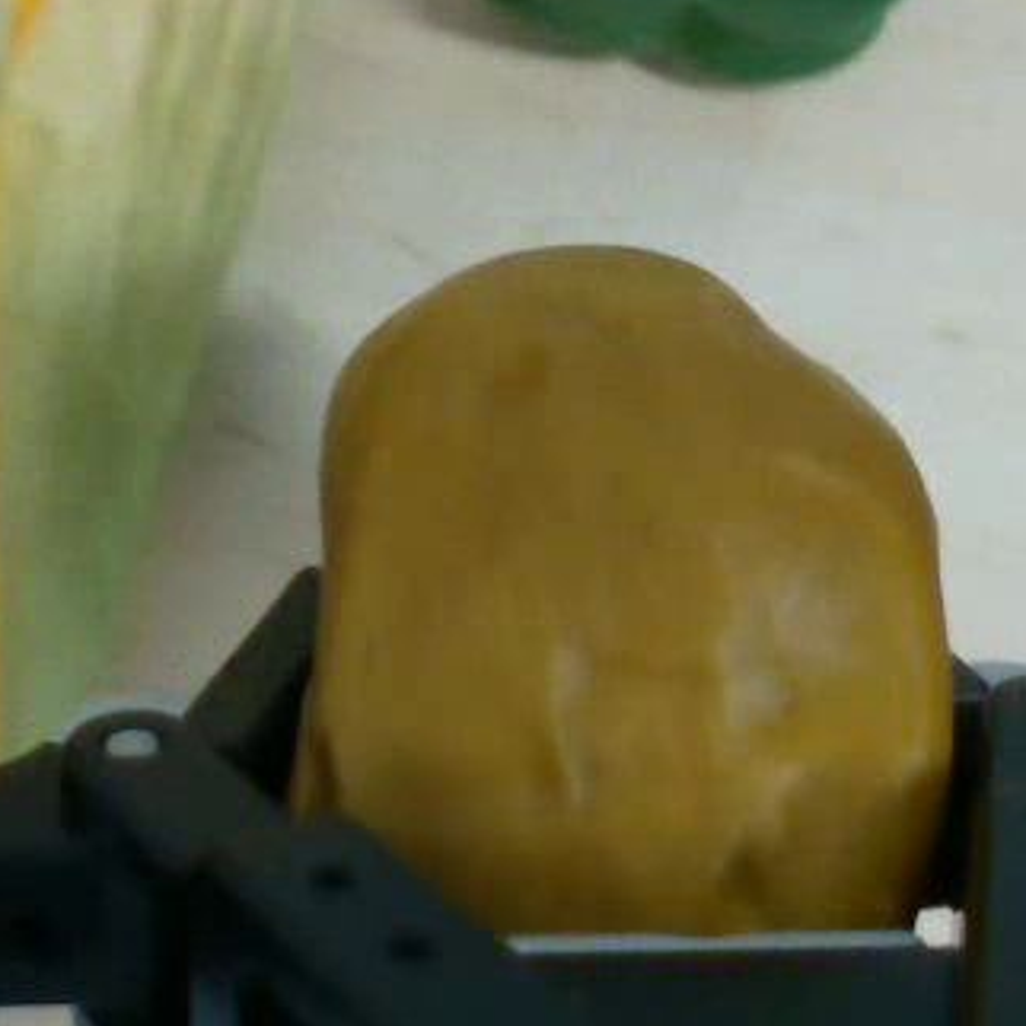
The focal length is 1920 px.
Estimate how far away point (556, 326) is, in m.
0.167
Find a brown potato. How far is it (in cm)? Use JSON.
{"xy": [626, 597], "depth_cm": 14.8}
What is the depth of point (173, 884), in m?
0.126
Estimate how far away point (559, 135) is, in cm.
30.0
